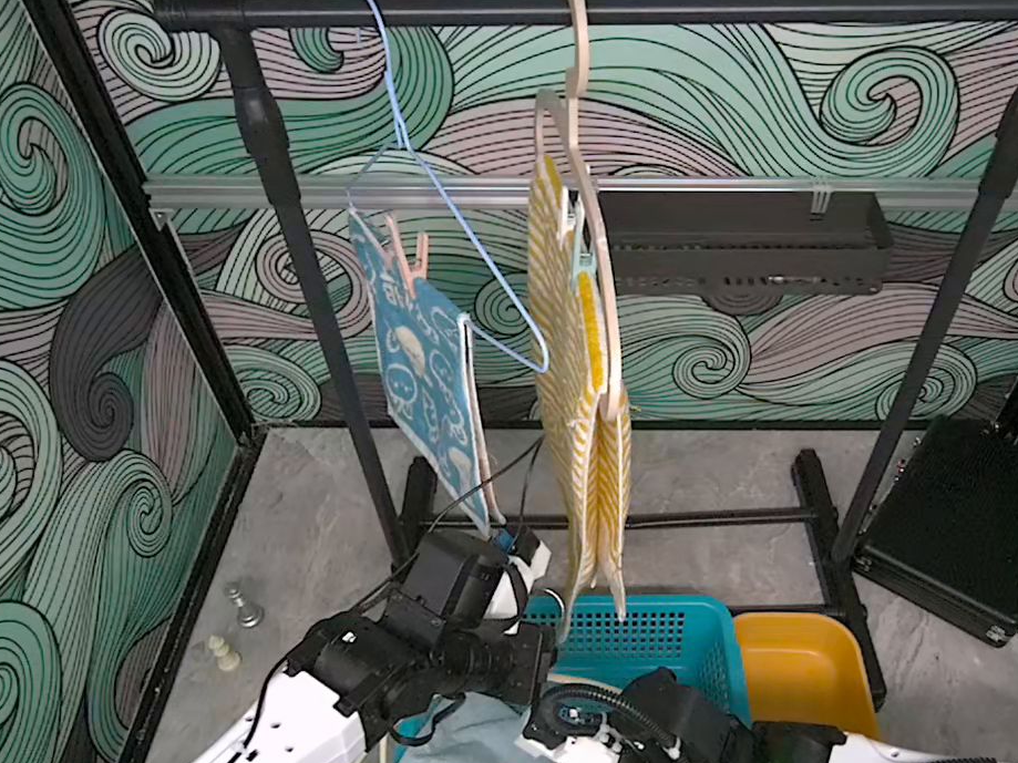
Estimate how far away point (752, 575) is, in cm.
106.4
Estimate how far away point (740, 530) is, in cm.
111.7
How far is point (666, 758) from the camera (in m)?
0.556
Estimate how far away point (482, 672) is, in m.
0.640
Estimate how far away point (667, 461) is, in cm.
120.0
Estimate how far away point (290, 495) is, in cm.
115.4
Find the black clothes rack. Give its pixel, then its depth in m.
(850, 526), 0.976 m
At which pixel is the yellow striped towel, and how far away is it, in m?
(593, 459), 0.641 m
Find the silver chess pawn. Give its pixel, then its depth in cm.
(250, 616), 100.4 cm
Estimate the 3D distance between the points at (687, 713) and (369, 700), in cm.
21.8
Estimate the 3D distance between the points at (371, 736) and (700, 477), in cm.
74.2
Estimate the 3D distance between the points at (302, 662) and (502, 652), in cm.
18.3
